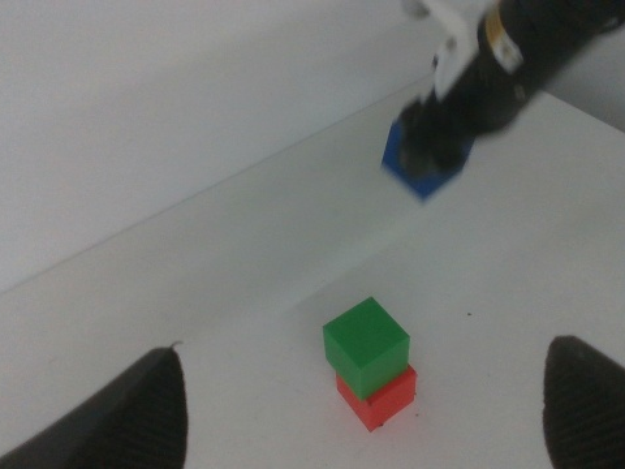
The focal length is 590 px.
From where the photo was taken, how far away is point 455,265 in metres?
0.619

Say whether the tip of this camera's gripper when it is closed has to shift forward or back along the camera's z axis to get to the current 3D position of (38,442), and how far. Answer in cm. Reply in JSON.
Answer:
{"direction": "back", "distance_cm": 3.3}

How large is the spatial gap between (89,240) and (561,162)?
565 millimetres

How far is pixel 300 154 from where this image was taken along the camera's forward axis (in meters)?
0.769

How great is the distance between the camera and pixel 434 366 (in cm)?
54.4

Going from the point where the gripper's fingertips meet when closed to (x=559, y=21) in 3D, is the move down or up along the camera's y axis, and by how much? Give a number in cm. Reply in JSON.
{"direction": "up", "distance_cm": 13.1}

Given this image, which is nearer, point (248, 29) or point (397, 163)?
point (397, 163)

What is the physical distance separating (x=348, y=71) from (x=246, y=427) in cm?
47.2

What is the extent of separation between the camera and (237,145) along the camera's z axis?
2.422 feet

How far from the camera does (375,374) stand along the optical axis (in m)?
0.455

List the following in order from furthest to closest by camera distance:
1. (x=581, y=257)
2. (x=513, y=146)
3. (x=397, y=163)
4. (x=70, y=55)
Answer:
(x=513, y=146), (x=581, y=257), (x=70, y=55), (x=397, y=163)

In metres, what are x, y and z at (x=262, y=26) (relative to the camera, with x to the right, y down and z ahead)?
(-0.055, -0.230, 0.661)

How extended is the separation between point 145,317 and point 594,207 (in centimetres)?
50.5

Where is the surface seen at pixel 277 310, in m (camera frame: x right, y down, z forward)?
(-0.035, 0.078, 0.608)

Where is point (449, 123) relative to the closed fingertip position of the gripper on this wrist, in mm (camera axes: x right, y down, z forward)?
(77, -101, 257)

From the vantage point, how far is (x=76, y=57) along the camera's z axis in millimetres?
562

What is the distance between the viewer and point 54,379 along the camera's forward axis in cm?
58.6

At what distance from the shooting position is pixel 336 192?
71.5 cm

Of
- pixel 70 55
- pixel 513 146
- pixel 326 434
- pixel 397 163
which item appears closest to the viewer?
pixel 397 163

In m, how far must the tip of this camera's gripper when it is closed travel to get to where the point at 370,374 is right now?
0.341

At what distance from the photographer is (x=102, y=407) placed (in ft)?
0.306

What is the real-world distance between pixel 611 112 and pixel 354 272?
57.9cm

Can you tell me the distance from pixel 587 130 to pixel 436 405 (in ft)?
1.421

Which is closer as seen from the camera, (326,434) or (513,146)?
(326,434)

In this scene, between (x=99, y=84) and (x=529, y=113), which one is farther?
(x=529, y=113)

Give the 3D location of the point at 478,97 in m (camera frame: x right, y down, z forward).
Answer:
(0.099, -0.082, 0.345)

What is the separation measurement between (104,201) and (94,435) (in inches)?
24.49
